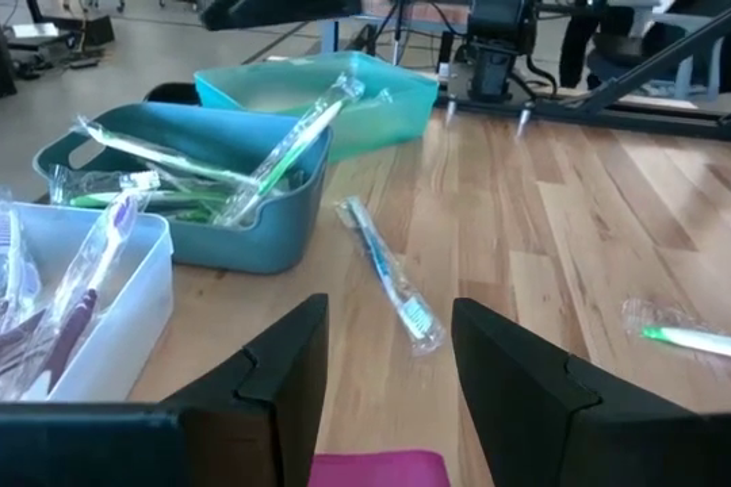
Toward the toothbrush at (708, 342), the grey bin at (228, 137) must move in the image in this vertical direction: down.
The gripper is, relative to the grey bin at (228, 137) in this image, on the right.
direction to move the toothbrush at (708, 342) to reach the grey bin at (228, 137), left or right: left
